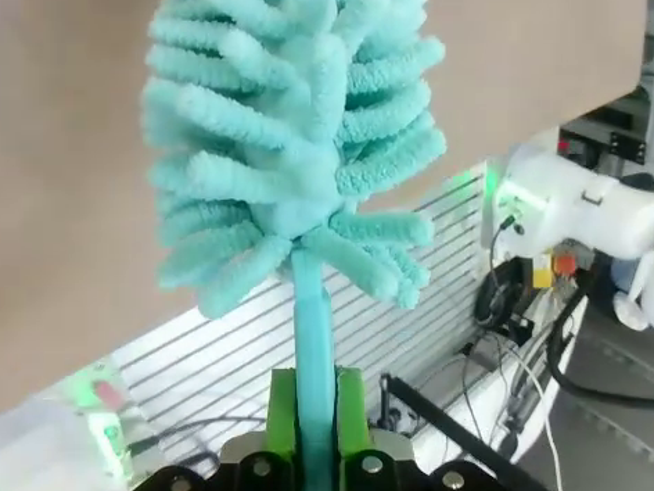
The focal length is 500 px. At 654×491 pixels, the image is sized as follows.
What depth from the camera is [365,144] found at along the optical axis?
12.1cm

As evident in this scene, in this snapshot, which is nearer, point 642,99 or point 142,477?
point 142,477

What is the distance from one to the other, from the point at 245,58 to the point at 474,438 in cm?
54.5

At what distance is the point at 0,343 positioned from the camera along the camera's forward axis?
0.826 ft

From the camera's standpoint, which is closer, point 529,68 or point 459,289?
point 529,68

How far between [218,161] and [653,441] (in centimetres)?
343.2

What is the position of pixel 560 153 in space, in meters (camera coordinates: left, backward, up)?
(-1.174, -2.322, 0.473)

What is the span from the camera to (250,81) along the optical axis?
0.339ft

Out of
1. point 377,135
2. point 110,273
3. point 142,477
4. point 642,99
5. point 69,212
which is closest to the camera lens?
point 377,135

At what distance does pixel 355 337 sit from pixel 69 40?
582mm

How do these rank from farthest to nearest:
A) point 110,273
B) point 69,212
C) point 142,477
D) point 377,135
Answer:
point 142,477 → point 110,273 → point 69,212 → point 377,135

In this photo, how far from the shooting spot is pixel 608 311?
7.201 ft

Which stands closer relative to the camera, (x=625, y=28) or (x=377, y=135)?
(x=377, y=135)

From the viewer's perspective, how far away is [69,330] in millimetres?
281

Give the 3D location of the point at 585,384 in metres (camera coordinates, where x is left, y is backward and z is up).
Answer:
(-1.746, -2.986, -0.911)

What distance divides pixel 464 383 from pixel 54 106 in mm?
846

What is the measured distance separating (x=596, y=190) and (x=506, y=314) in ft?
1.197

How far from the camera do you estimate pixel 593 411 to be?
2814 mm

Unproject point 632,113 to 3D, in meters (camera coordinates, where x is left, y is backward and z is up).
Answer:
(-1.261, -1.767, 0.559)

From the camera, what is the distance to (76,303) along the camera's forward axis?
27.8 cm

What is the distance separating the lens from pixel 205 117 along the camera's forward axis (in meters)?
0.098

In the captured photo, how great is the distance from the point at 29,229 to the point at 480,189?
0.671 m

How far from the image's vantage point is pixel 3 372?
259 mm
